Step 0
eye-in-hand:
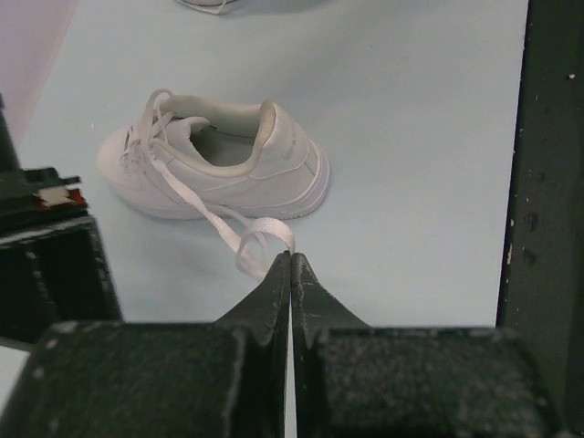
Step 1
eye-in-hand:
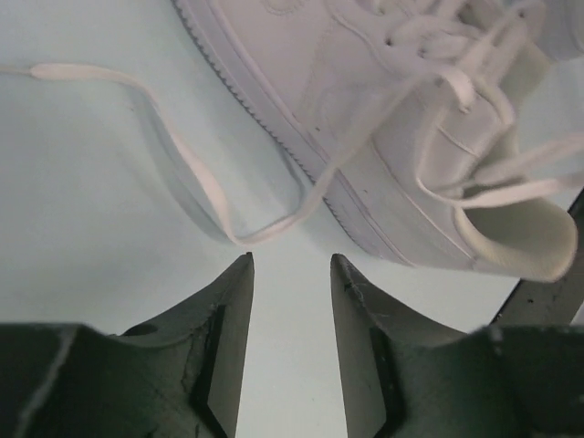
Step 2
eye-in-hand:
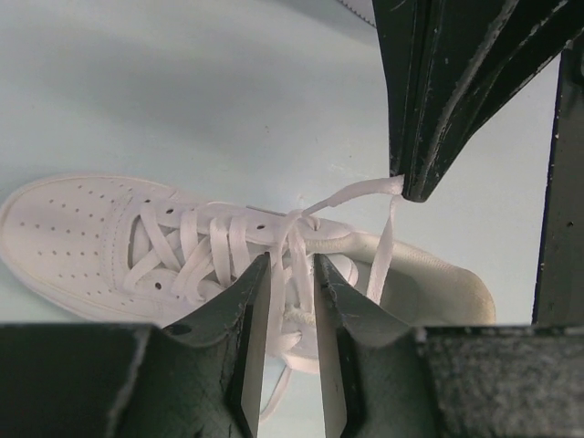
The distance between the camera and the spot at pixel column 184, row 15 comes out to 27.3 centimetres.
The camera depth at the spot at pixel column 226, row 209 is 19.2 centimetres.
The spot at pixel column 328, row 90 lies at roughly 29.9 centimetres from the camera.
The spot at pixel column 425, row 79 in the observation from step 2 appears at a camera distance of 9.2 centimetres.
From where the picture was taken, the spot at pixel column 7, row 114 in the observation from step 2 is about 23.6 centimetres away.
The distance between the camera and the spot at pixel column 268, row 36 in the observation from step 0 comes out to 42.2 centimetres.
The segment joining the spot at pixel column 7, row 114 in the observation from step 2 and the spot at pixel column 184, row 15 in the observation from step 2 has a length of 14.3 centimetres.
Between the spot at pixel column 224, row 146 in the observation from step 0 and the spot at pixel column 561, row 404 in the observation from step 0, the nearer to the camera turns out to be the spot at pixel column 561, row 404 in the observation from step 0.
